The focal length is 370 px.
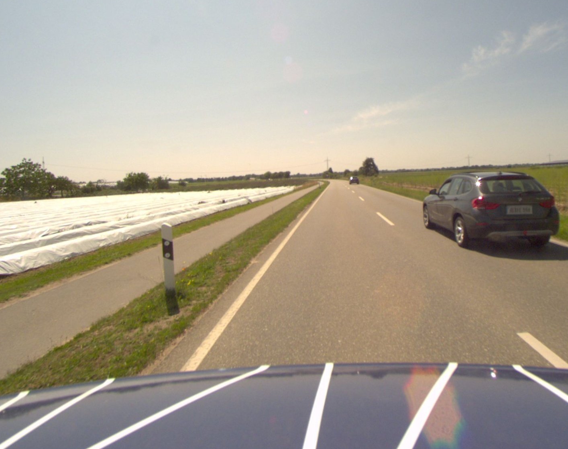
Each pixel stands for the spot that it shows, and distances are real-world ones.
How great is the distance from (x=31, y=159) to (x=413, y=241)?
95080mm

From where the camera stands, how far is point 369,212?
16.1m

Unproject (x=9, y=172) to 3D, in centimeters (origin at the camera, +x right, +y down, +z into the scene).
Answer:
(-5446, -1096, 8112)

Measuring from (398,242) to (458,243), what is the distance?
4.99 feet

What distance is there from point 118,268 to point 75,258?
12.2ft

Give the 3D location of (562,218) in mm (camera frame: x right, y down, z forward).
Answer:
(3729, -63, 4440)

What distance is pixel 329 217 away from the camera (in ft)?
48.8

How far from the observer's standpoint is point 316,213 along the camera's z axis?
16.8 m

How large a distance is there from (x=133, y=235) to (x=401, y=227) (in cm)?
1091

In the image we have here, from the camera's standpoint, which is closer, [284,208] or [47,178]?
[284,208]

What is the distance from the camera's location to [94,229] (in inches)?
670

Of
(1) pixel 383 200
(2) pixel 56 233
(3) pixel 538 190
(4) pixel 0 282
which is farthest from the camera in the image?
(1) pixel 383 200

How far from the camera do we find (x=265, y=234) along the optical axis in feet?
38.6

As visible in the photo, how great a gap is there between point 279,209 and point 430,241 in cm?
1496

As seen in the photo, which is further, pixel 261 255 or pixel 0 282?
pixel 0 282

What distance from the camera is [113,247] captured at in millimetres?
14608

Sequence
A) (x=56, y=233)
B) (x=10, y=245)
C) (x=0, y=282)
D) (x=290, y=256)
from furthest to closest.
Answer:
(x=56, y=233), (x=10, y=245), (x=0, y=282), (x=290, y=256)

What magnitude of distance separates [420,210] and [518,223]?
1151 centimetres

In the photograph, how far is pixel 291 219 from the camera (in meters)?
14.8

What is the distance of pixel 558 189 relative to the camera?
4765 mm

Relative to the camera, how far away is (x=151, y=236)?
17.1 m

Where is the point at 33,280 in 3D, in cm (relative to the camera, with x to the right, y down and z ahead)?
(-584, 124, 979)
